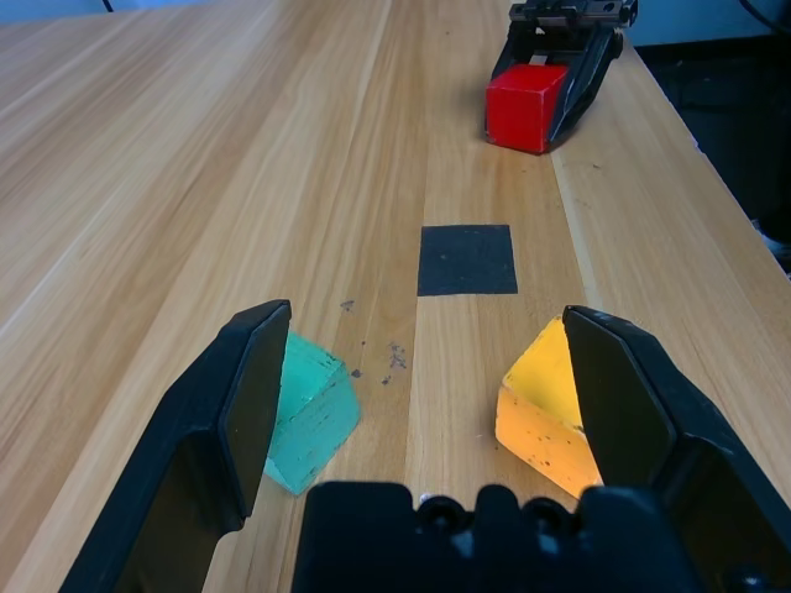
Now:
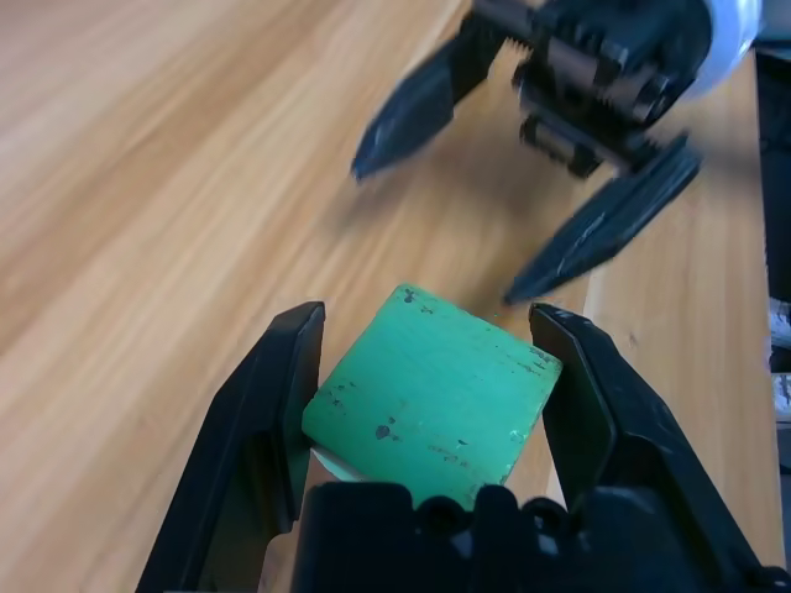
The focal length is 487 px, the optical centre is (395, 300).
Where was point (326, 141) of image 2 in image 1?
[325, 140]
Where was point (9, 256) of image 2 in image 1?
[131, 267]
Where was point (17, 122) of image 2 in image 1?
[98, 202]
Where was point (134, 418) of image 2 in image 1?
hidden
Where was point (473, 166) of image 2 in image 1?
[436, 119]
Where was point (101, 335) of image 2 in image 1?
[220, 285]
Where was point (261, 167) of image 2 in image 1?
[285, 167]
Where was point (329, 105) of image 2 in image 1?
[316, 122]
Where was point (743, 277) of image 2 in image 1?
[658, 112]
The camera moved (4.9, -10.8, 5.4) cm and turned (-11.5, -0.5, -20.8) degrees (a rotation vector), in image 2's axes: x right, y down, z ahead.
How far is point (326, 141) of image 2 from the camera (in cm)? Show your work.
Same point in image 1: (325, 140)
Lens distortion: small
With the camera's turn undone = (325, 140) rotated by (11.5, 0.5, 20.8) degrees = (409, 9)
Disparity in y = 9 - 141 = -132 px
Pixels from centre = 9 - 300 = -291 px
Depth = (focal length · move down - pixels from centre · move ahead) / disparity = (487 · (-10.8) - (-291) · 5.4) / (-132) = (-5259.6 - (-1571.4)) / (-132) = -3688.2 / (-132) = 27.9 cm
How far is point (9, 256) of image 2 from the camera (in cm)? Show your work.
Same point in image 1: (131, 267)
Lens distortion: small
With the camera's turn undone = (131, 267) rotated by (11.5, 0.5, 20.8) degrees = (171, 71)
Disparity in y = 71 - 256 = -185 px
Pixels from centre = 71 - 300 = -229 px
Depth = (focal length · move down - pixels from centre · move ahead) / disparity = (487 · (-10.8) - (-229) · 5.4) / (-185) = (-5259.6 - (-1236.6)) / (-185) = -4023 / (-185) = 21.7 cm
